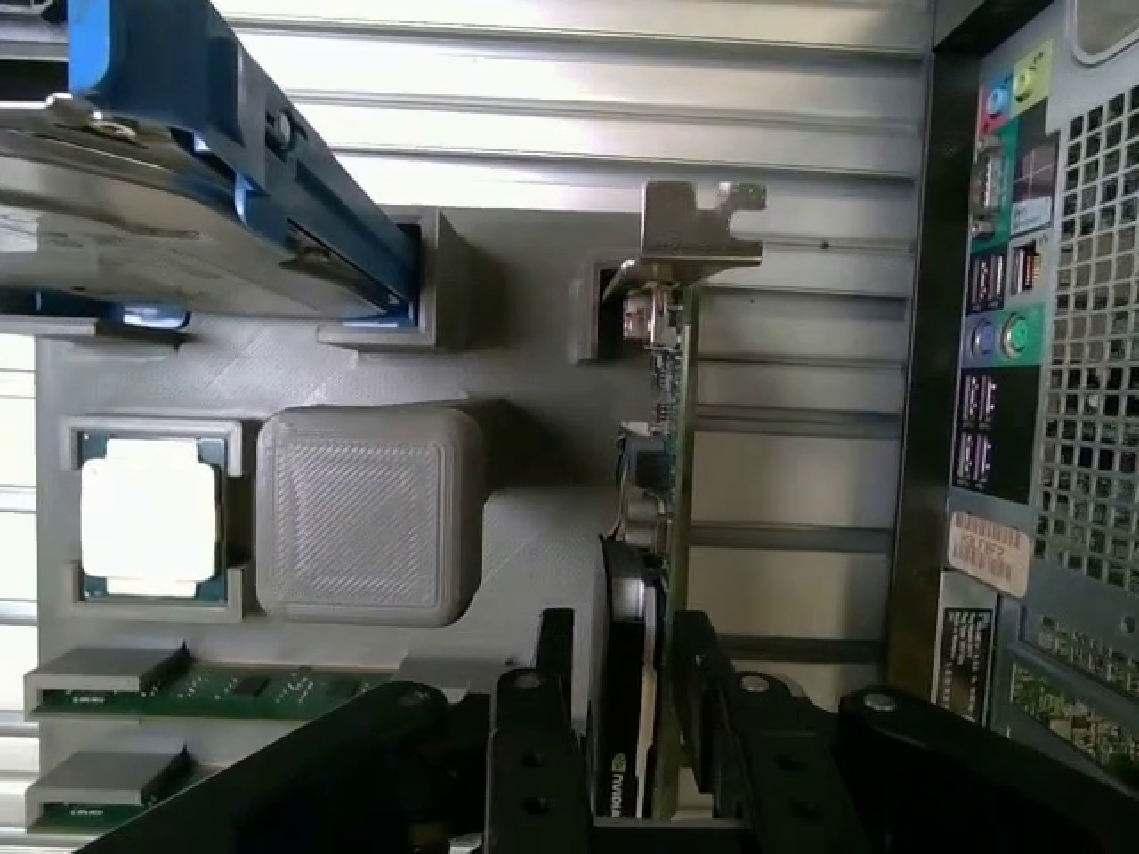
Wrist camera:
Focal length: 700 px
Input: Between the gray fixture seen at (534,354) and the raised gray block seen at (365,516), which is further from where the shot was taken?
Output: The gray fixture
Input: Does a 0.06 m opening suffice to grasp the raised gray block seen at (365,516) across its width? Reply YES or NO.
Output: YES
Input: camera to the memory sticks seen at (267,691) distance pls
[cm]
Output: 22 cm
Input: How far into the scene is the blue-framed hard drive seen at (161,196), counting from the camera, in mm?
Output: 97 mm
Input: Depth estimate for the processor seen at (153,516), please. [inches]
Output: 9 in
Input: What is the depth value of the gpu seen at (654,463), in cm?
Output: 16 cm
